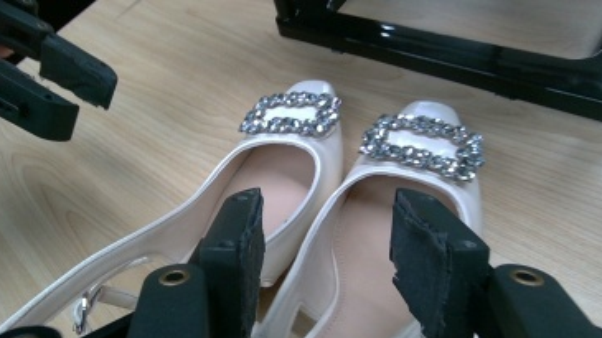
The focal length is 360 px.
* **the rhinestone buckle seen at x=459, y=169 longest visible dimension:** 5.6 cm.
* **closer: the shoe seen at x=340, y=300 or the rhinestone buckle seen at x=459, y=169:** The rhinestone buckle.
